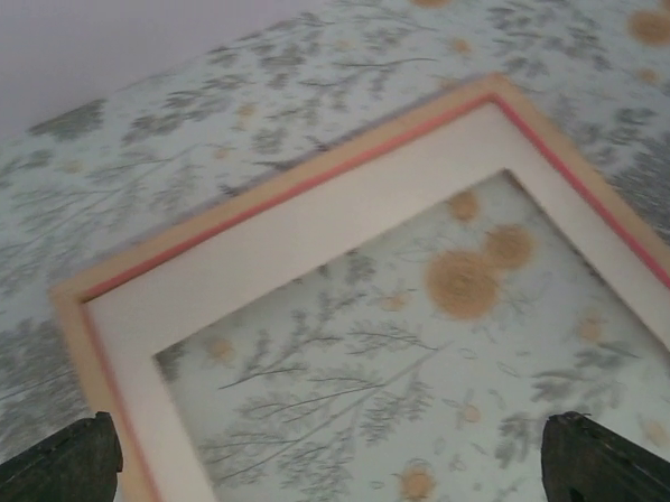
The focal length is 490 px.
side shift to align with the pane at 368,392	right: 0.9 inches
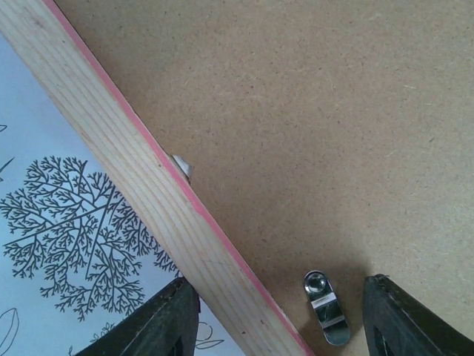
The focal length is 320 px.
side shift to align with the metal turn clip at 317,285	right: 0.5 inches
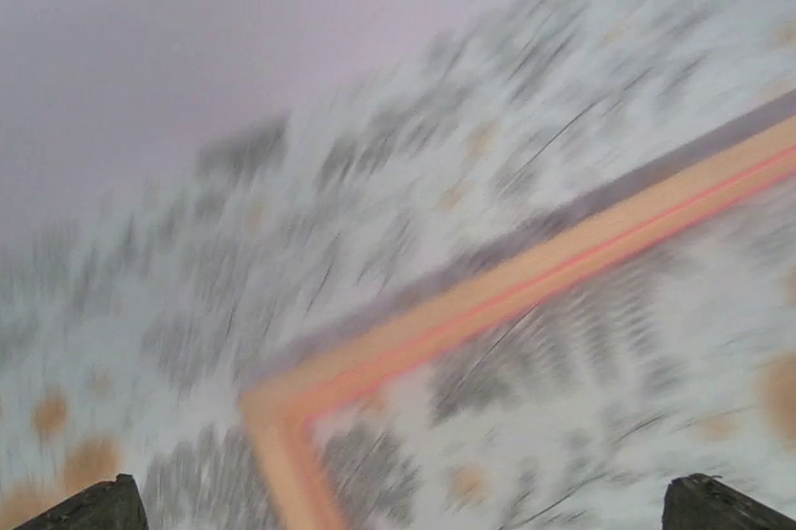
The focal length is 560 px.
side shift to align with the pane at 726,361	right: 5.8 inches
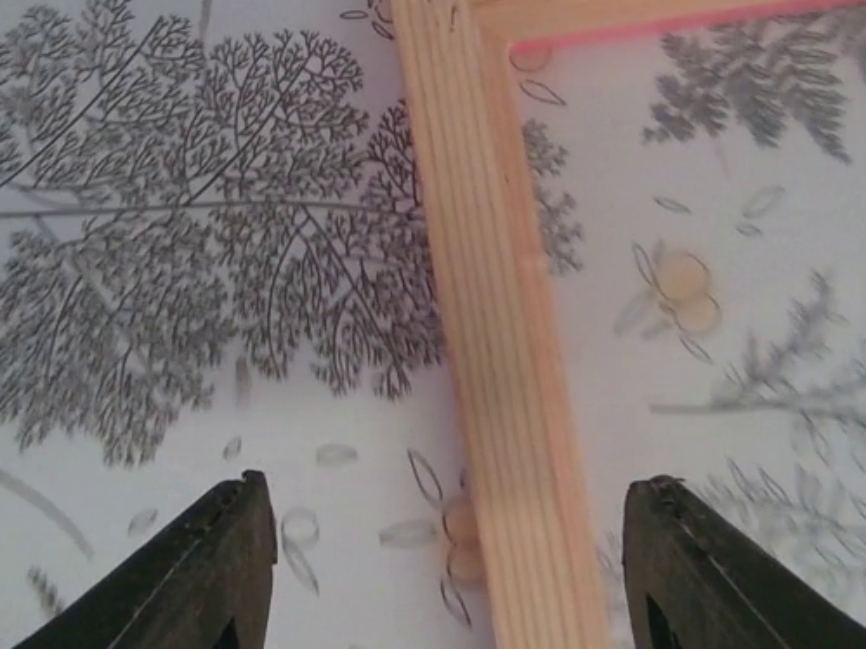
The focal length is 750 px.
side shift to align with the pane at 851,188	right: 3.1 inches
